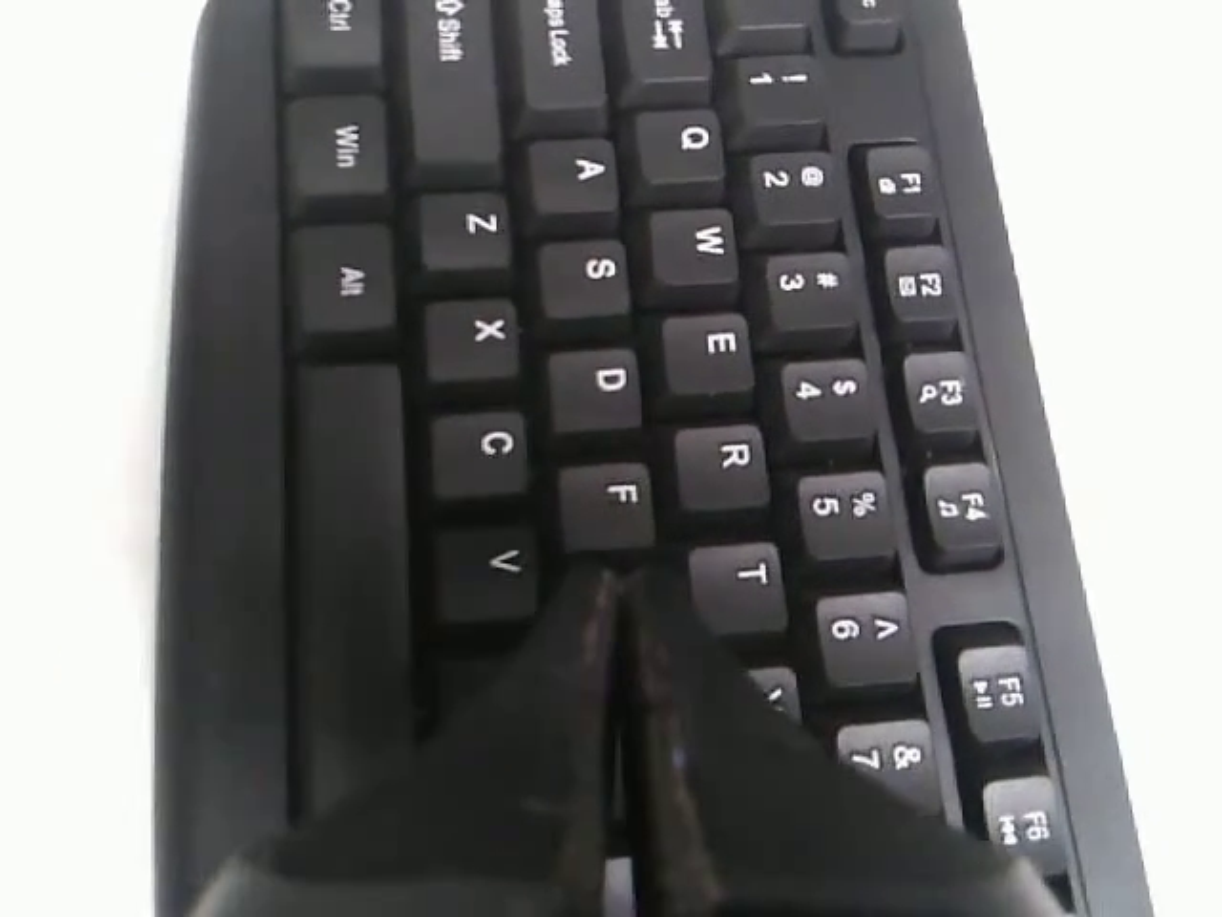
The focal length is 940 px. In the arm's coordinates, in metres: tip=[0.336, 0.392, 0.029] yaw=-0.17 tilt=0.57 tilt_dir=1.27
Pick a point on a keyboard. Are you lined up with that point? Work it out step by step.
Keyboard: pixel (558, 281)
Where the gripper would land: (605, 674)
Gap right in the image ~ -0.009 m
Gap up in the image ~ 0.062 m
Image right, in the arm's axes = (cos(yaw), sin(yaw)) = (cos(-0.17), sin(-0.17)) = (0.986, -0.169)
Image up, in the arm's axes = (-sin(yaw), cos(yaw)) = (0.169, 0.986)
Move = gap right * image right + gap up * image up = -0.009 * (0.986, -0.169) + 0.062 * (0.169, 0.986) = (0.002, 0.063) m
Target = tip + move = (0.336, 0.392) + (0.002, 0.063) = (0.338, 0.455) m
Distance to move = sqrt(0.002**2 + 0.063**2) = 0.063 m
Lined up (within 0.02 m)? 0.063 >= 0.02, so no
